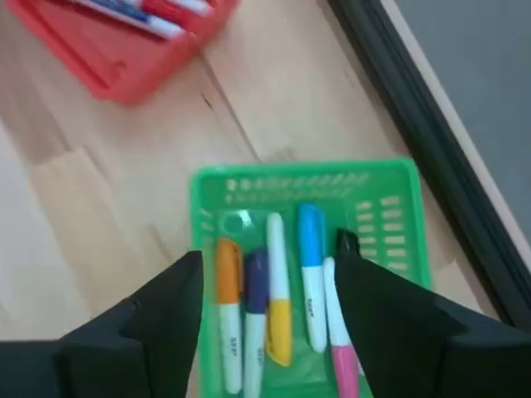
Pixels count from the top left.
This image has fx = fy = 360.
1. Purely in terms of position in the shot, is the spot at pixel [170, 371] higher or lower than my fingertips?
Lower.
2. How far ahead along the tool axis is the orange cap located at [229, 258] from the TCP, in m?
0.087 meters.
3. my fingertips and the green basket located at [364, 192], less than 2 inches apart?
No.
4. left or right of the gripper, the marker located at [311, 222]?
Right.
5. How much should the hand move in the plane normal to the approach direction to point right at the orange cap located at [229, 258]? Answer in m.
0.013 meters left; 0.048 meters down.
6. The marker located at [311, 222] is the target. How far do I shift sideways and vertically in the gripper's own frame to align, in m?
0.035 meters right; 0.032 meters down.
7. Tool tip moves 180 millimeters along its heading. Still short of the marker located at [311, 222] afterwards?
No.
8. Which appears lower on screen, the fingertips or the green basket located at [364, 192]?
The fingertips.
